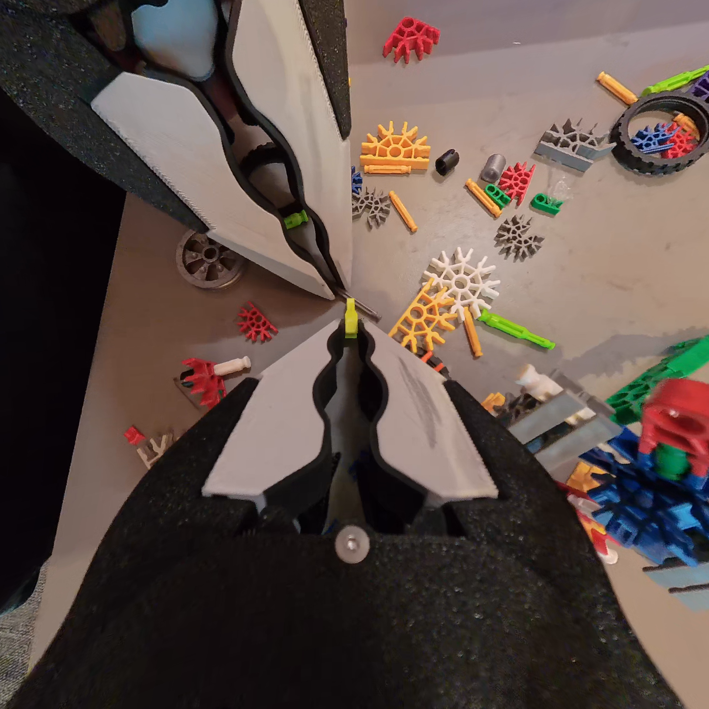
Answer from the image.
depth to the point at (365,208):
16.5 cm
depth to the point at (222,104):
12.4 cm
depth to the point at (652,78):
16.3 cm
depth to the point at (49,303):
14.5 cm
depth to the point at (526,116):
16.5 cm
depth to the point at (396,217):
16.3 cm
